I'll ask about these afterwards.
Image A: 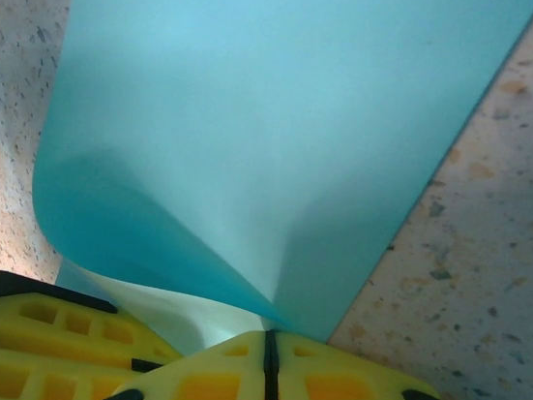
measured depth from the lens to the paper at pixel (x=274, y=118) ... 7.6 cm
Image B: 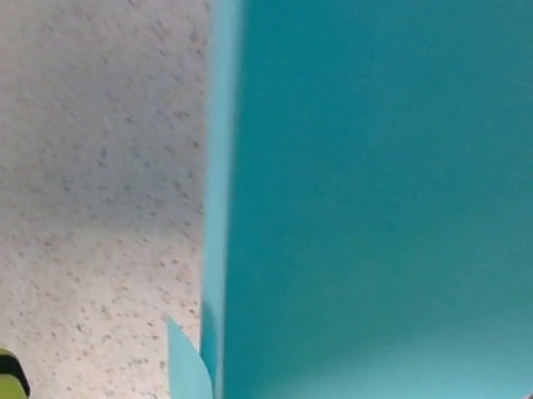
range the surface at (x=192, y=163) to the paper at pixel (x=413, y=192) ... 13.4 cm
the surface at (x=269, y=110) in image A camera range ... 7.7 cm
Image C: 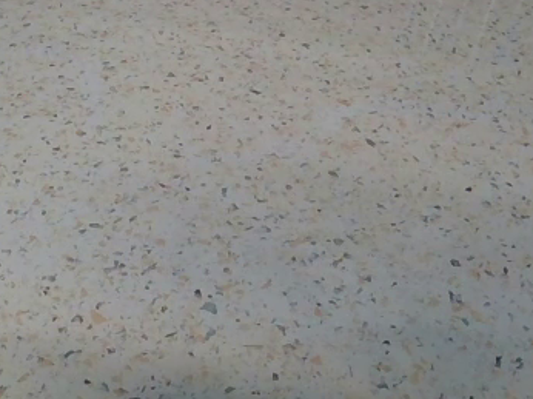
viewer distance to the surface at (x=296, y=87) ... 28.6 cm
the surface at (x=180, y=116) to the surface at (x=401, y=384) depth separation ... 7.7 cm
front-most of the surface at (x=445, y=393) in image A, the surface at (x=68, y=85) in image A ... the surface at (x=445, y=393) in image A
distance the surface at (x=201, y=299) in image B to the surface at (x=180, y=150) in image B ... 7.8 cm
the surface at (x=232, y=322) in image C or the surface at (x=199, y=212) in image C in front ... the surface at (x=232, y=322) in image C
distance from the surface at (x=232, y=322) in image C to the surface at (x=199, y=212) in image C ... 5.0 cm
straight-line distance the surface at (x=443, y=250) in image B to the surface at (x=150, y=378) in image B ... 17.7 cm
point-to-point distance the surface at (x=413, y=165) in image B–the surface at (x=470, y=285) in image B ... 3.9 cm
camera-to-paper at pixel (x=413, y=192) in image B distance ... 15.6 cm
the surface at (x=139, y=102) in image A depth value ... 9.8 cm
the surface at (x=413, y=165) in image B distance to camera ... 15.6 cm
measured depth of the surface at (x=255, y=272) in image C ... 21.1 cm
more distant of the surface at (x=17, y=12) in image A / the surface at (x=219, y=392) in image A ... the surface at (x=17, y=12) in image A
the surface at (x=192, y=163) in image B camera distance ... 26.5 cm
